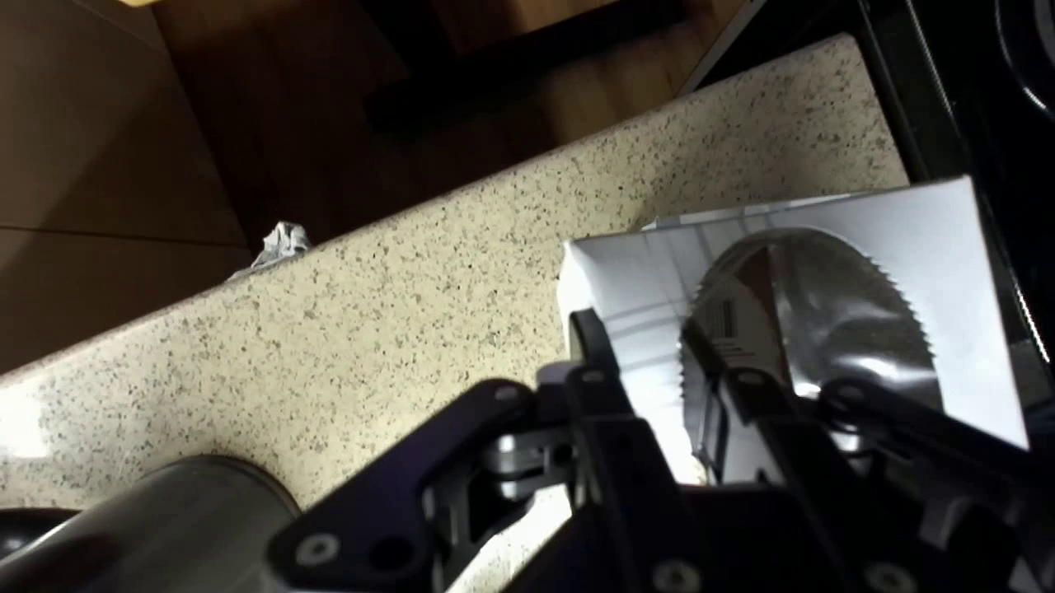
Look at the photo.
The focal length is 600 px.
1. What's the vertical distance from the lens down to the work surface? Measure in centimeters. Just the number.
45
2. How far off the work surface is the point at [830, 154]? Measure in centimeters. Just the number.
0
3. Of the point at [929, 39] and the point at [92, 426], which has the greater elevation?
point at [929, 39]
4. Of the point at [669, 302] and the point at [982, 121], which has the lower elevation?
point at [982, 121]
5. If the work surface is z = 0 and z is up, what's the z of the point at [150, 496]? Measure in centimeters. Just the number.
6
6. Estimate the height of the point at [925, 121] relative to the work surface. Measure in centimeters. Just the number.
3
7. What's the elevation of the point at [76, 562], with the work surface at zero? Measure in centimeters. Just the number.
13
